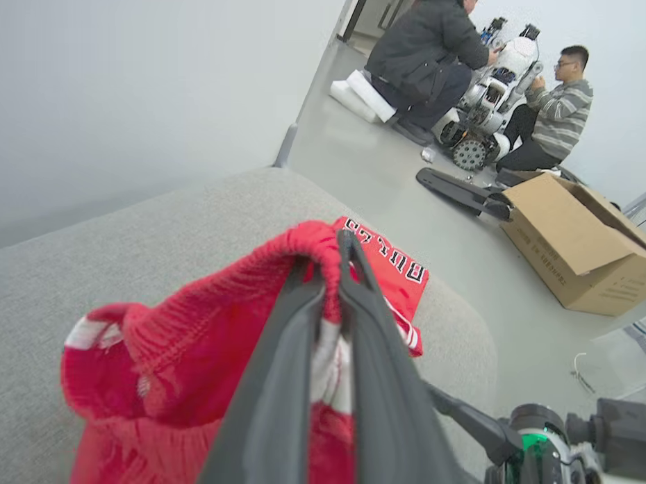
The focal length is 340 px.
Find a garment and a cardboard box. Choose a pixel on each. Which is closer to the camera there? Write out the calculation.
Garment: pixel (561, 104), depth ≈ 262.9 cm
Cardboard box: pixel (601, 266), depth ≈ 154.6 cm
Compare the depths: 154.6 < 262.9
Closer: cardboard box
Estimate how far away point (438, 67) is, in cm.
236.3
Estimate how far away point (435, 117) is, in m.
2.746
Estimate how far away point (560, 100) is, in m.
2.619
